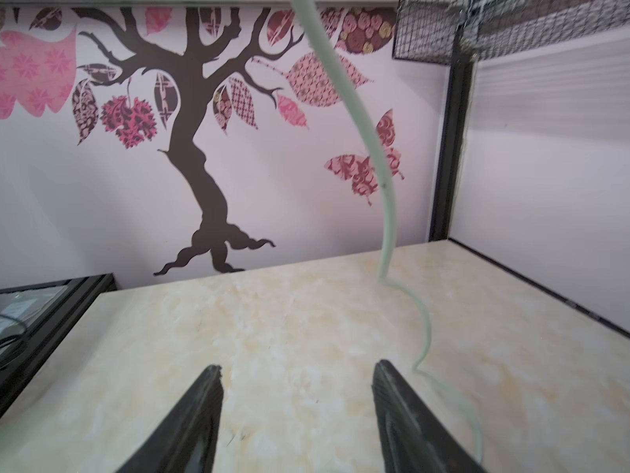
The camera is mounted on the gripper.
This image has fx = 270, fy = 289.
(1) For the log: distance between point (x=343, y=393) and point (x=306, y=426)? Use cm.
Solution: 5.0
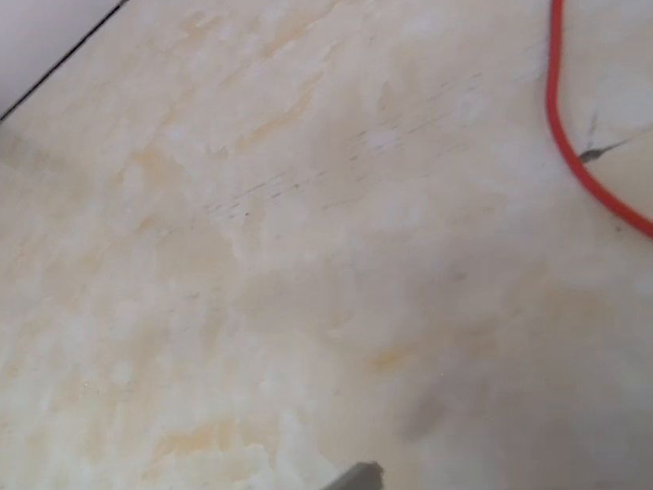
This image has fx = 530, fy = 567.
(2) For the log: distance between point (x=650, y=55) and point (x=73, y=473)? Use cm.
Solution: 29.9
